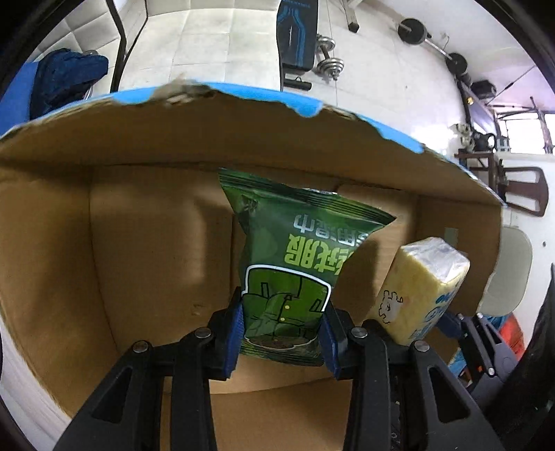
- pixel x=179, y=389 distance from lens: 44 mm
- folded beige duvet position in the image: not in view
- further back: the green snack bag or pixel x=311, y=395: pixel x=311, y=395
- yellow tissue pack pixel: x=420, y=288
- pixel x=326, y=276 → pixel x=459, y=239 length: 163 mm
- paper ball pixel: no paper ball in view
